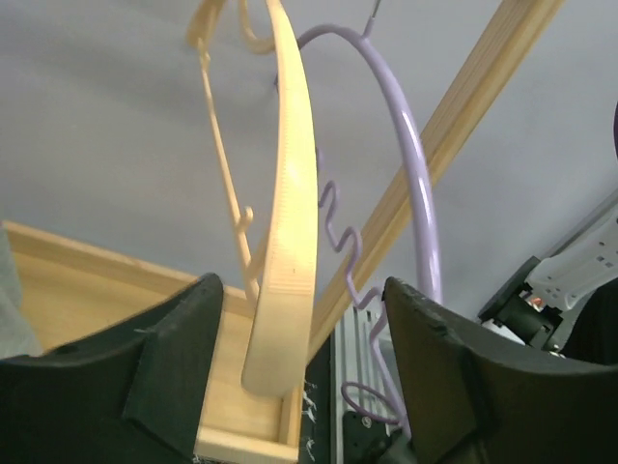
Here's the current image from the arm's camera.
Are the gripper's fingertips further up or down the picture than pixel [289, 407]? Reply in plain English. The gripper's fingertips are further up in the picture.
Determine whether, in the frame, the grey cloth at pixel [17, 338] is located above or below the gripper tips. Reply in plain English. In the frame, the grey cloth at pixel [17, 338] is below the gripper tips.
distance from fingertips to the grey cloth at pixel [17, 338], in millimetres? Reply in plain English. roughly 393 mm
